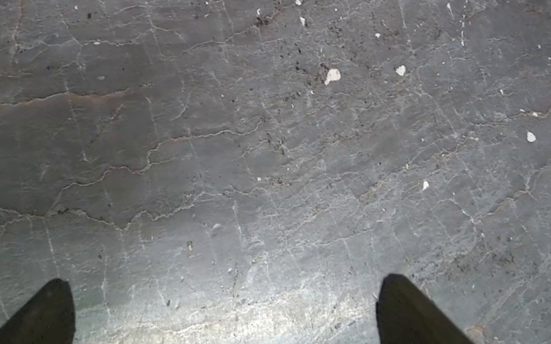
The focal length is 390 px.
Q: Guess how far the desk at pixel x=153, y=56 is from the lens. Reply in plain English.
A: 20.8 cm or so.
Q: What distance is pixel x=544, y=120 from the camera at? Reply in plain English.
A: Depth: 30.9 cm.
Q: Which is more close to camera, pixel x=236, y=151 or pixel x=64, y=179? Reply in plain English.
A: Should be pixel x=64, y=179.
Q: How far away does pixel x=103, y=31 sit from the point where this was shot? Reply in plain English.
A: 19.8 cm from the camera.
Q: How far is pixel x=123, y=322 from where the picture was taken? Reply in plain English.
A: About 20.7 cm from the camera.
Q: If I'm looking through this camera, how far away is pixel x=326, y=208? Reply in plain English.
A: Its depth is about 24.7 cm.
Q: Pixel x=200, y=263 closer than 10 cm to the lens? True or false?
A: False.
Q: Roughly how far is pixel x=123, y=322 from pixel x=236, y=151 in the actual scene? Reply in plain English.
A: Approximately 10.1 cm.
